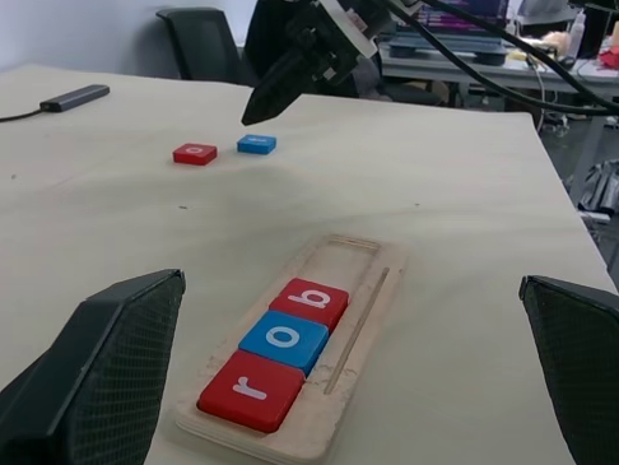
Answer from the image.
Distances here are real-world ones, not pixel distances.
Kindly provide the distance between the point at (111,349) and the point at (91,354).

It comes to 0.003 metres.

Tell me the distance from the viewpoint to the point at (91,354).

It's about 0.065 metres away.

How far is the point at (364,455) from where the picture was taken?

The point at (364,455) sits about 0.203 metres away.

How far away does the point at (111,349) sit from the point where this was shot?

Somewhere near 0.068 metres.

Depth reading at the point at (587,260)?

That's 0.362 metres.

